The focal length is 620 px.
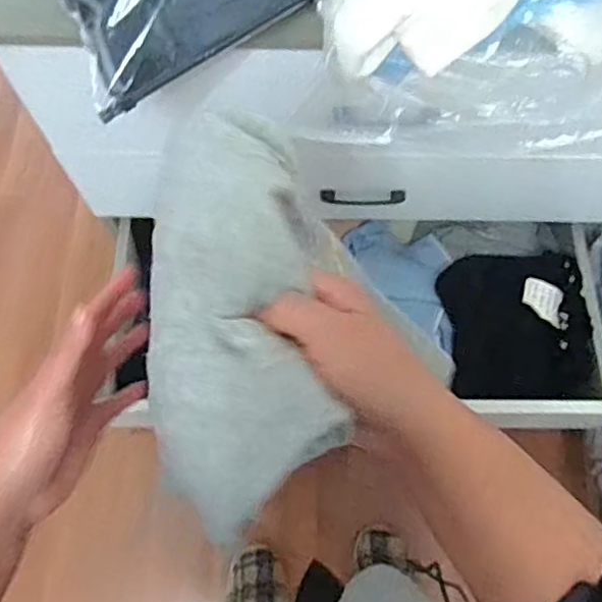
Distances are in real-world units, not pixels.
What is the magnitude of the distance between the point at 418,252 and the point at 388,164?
24.4cm

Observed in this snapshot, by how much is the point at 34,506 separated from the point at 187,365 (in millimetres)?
135

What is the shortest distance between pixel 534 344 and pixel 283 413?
0.759 metres

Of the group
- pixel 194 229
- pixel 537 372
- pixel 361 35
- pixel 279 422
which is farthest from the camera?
pixel 537 372

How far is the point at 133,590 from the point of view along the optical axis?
4.012ft

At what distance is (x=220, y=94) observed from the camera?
0.615 metres

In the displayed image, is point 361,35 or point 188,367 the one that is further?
point 361,35

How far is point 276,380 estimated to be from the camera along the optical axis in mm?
311

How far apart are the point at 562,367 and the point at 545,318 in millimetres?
81

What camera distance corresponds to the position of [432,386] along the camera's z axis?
312 mm

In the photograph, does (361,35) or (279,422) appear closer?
(279,422)

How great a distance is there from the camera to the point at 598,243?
3.276 feet

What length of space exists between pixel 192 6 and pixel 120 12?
57 millimetres

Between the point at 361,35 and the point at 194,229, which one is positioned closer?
the point at 194,229

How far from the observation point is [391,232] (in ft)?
3.506

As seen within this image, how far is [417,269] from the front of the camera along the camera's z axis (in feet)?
3.254

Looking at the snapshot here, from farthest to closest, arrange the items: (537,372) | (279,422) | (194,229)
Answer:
(537,372) > (194,229) > (279,422)

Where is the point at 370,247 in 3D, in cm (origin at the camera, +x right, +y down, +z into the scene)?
(11.3, -9.4, 102.0)

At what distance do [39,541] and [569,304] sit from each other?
0.981 meters

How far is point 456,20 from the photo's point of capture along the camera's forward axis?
1.666 feet

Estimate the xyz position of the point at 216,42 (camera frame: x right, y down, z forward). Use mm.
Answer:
(-71, -219, 492)

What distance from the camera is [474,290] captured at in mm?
953

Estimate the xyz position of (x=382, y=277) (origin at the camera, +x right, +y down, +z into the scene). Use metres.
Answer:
(0.128, -0.043, 0.990)
